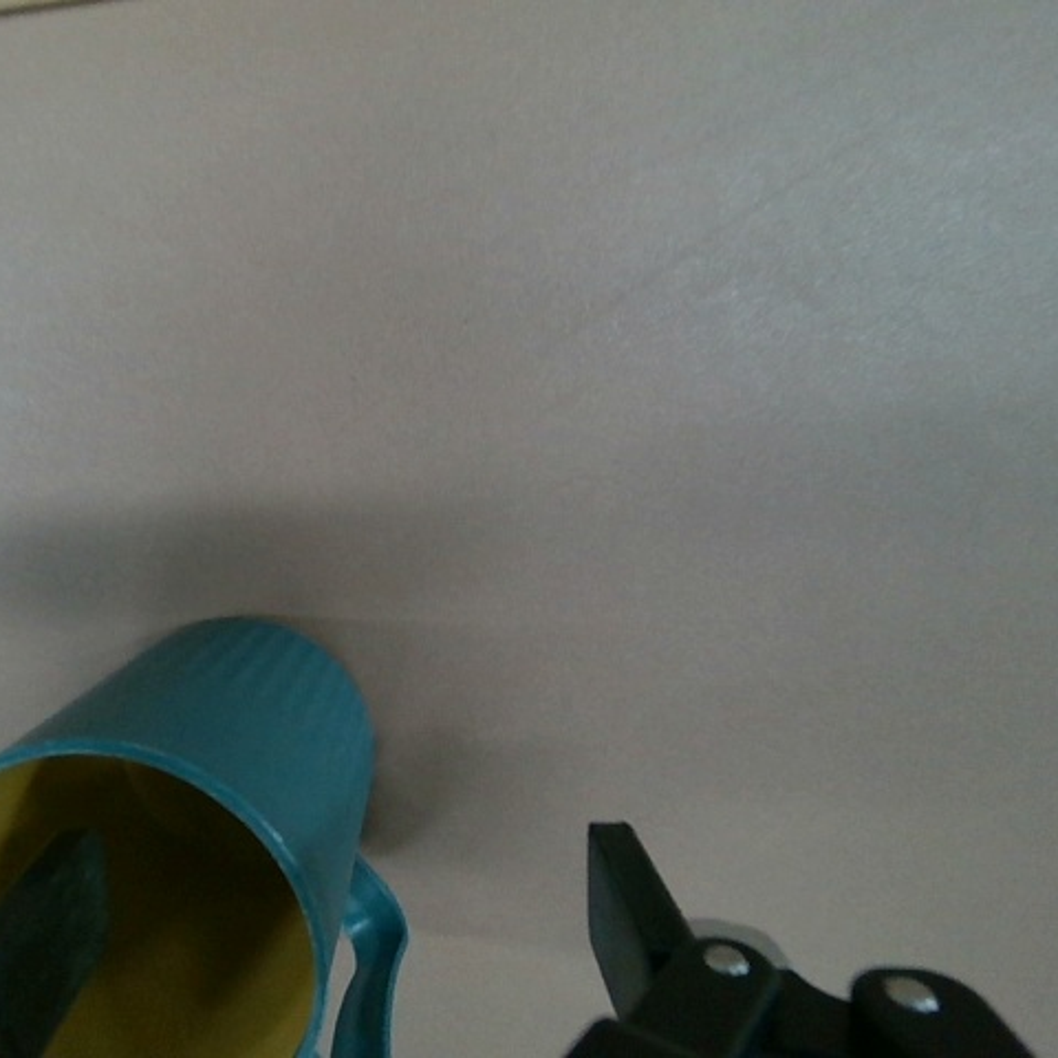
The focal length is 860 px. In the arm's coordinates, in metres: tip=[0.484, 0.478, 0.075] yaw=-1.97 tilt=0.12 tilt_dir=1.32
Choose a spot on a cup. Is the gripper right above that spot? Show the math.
Cup: pixel (217, 759)
Going straight down, the gripper lands at: (346, 842)
Error right in the image ≈ -0.019 m
Error up in the image ≈ 0.024 m
Image right, in the arm's axes = (cos(yaw), sin(yaw)) = (cos(-1.97), sin(-1.97)) = (-0.389, -0.921)
Image up, in the arm's axes = (-sin(yaw), cos(yaw)) = (0.921, -0.389)
Move = error right · image right + error up · image up = -0.019 · (-0.389, -0.921) + 0.024 · (0.921, -0.389) = (0.029, 0.008) m
Goal = tip + move = (0.484, 0.478) + (0.029, 0.008) = (0.513, 0.486) m
Length of the move = √(0.029² + 0.008²) = 0.030 m
Lined up (within 0.02 m)? 0.030 ≥ 0.02, so no
